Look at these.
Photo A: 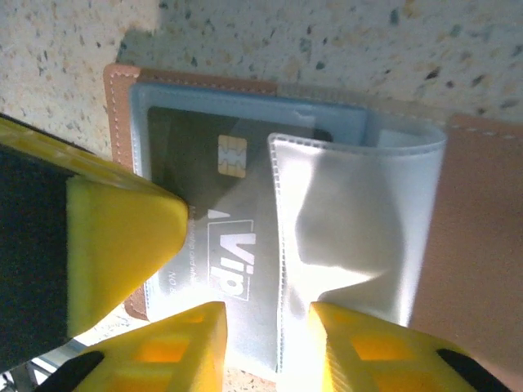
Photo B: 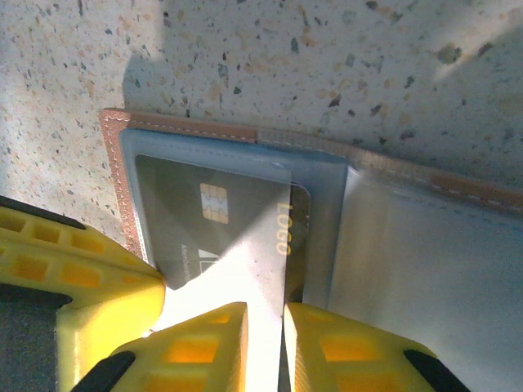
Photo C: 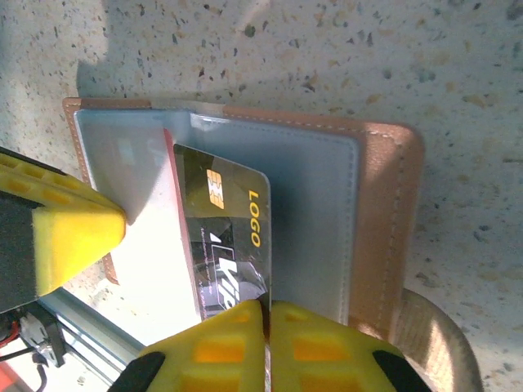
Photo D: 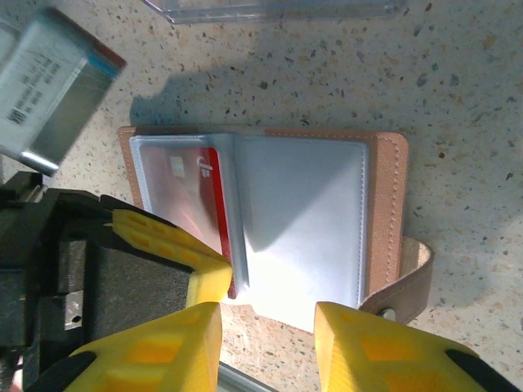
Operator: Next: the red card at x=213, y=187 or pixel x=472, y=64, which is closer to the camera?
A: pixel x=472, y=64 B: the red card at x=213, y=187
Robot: A
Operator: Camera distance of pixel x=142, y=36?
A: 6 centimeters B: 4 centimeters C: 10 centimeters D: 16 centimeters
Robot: D
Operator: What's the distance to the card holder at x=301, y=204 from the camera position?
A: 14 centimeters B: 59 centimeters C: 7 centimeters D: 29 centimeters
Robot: A
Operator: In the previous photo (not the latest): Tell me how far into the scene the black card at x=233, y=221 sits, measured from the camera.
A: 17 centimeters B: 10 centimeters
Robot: B
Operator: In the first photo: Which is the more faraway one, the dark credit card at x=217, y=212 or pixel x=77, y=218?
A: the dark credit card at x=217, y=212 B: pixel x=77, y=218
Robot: A
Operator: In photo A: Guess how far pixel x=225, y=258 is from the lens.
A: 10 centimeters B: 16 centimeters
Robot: A
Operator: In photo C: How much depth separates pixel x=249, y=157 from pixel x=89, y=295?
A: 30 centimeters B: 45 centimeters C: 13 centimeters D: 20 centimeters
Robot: C
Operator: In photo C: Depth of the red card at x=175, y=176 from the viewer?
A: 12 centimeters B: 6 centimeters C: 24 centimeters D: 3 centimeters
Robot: A
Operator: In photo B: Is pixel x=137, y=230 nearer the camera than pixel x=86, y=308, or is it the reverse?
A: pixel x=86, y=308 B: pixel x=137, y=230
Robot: A
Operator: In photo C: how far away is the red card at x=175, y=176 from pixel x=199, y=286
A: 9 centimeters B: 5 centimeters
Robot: B
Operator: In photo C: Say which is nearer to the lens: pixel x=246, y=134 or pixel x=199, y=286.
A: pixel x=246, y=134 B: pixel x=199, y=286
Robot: A
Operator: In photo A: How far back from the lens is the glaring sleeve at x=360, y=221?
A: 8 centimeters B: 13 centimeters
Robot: A
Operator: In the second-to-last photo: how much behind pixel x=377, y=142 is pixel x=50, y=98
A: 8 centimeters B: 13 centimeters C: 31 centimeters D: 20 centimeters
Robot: A
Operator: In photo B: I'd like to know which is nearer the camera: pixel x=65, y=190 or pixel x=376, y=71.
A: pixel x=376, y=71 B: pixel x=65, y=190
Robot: A
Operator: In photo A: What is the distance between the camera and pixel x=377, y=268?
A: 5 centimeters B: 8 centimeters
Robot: B
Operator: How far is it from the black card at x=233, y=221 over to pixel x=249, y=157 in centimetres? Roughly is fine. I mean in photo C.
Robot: 2 centimeters.
